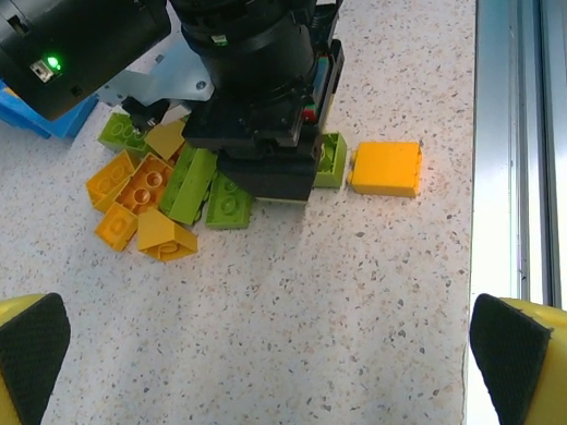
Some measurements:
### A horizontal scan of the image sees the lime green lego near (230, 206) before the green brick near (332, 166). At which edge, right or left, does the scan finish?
Right.

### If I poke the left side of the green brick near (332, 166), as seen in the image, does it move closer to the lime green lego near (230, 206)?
No.

